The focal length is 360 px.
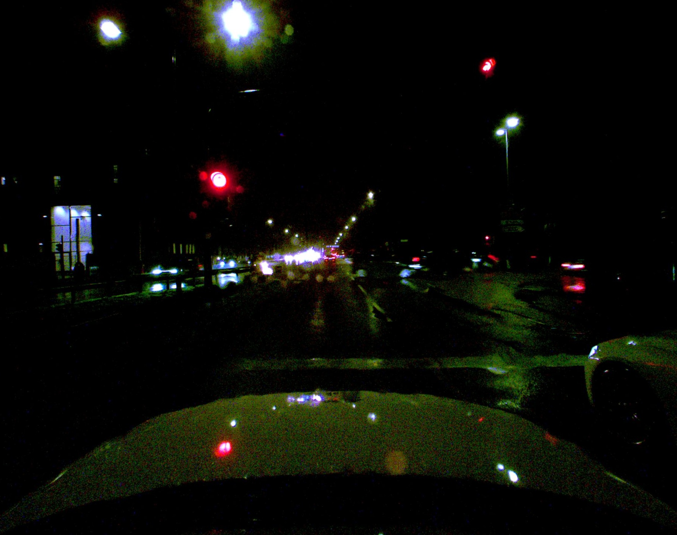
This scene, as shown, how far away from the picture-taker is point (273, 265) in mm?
18910

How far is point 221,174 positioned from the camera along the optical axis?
8.70 meters

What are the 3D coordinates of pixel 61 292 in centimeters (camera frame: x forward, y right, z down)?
(1085, -847, 76)

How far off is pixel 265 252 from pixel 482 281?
19.7m

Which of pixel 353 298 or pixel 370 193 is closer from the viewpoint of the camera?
pixel 353 298

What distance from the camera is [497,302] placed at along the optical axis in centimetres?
1118

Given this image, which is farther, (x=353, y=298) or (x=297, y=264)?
(x=297, y=264)

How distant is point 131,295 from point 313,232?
30.6 metres

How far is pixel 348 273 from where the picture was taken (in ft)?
74.5

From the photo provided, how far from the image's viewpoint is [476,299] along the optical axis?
465 inches

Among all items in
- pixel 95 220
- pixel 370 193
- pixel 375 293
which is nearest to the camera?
pixel 375 293

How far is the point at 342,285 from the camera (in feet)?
59.1

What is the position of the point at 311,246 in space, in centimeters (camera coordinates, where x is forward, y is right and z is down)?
(4221, -313, -248)

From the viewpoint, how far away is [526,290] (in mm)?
14297

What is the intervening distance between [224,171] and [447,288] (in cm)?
1014

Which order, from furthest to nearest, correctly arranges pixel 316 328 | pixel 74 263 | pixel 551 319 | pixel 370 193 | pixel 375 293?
1. pixel 370 193
2. pixel 74 263
3. pixel 375 293
4. pixel 551 319
5. pixel 316 328

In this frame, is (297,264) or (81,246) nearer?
(81,246)

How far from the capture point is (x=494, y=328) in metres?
7.46

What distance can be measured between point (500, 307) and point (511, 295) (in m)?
3.15

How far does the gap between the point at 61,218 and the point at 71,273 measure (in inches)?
166

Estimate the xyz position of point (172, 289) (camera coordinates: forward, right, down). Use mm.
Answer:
(13702, -6339, 848)

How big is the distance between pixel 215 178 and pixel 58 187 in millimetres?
45231

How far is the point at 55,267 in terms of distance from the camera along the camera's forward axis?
3156 centimetres
